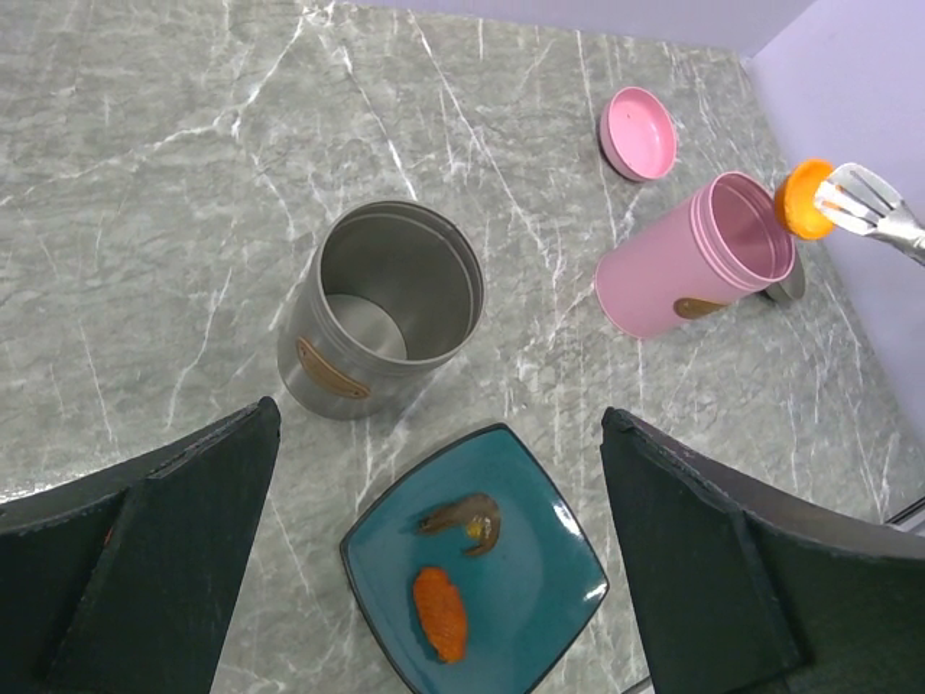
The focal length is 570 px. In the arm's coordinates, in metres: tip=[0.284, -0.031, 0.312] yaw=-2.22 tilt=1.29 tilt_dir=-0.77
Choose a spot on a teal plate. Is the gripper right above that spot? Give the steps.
Teal plate: at (531, 593)
Spot straight below the gripper: (285, 516)
Gap right in the image ≈ 0.197 m
Gap up in the image ≈ -0.049 m
Image right, in the arm's axes = (cos(yaw), sin(yaw)) = (cos(-2.22), sin(-2.22)) = (-0.605, -0.797)
Image up, in the arm's axes = (-sin(yaw), cos(yaw)) = (0.797, -0.605)
Move = gap right * image right + gap up * image up = 0.197 * (-0.605, -0.797) + (-0.049) * (0.797, -0.605) = (-0.158, -0.127) m
Goal = tip + move = (0.284, -0.031) + (-0.158, -0.127) = (0.126, -0.158) m
Distance to move = sqrt((-0.158)^2 + (-0.127)^2) = 0.203 m
Lined up (within 0.02 m)? 0.203 >= 0.02, so no
